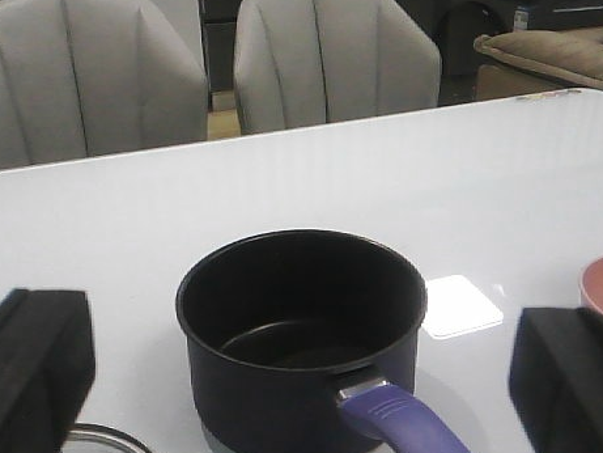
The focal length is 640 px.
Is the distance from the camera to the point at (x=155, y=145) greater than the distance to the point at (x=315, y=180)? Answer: yep
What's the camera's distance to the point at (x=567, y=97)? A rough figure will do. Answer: about 1.1 m
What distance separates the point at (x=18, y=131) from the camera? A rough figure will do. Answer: about 1.2 m
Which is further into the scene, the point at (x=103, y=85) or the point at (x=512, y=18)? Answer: the point at (x=512, y=18)
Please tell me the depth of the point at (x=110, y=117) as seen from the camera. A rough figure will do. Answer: about 1.3 m
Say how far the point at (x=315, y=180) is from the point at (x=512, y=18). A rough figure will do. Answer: about 1.5 m
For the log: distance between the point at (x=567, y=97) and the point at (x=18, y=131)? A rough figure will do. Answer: about 1.0 m
